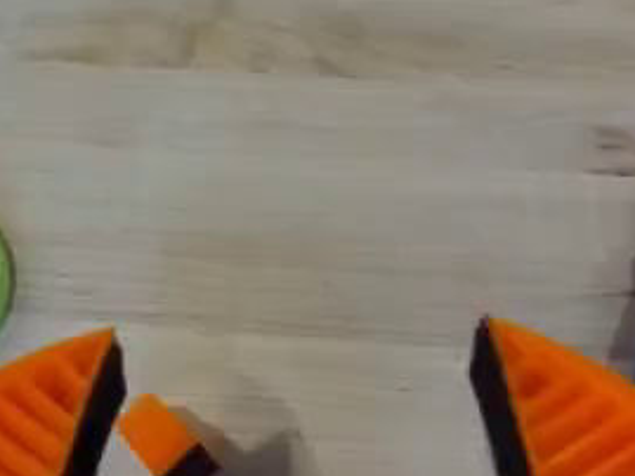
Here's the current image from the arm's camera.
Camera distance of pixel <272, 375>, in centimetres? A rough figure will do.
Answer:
39
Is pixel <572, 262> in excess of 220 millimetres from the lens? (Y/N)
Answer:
Y
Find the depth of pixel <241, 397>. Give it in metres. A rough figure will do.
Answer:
0.39
